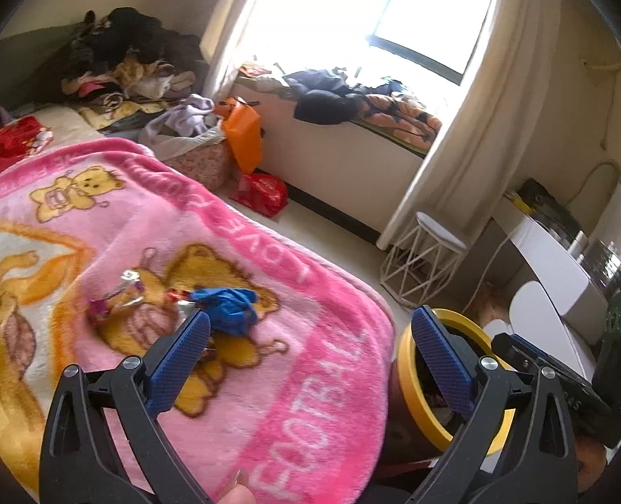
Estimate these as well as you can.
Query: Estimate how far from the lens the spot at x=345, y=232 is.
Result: 1605 mm
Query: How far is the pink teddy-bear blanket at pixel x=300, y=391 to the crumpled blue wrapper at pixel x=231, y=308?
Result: 112 mm
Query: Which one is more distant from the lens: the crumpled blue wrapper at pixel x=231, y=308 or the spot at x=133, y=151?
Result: the spot at x=133, y=151
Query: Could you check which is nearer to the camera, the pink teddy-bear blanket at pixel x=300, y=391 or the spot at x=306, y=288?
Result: the pink teddy-bear blanket at pixel x=300, y=391
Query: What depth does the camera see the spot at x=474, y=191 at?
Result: 1121 mm
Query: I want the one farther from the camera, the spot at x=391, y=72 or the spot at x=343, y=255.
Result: the spot at x=391, y=72
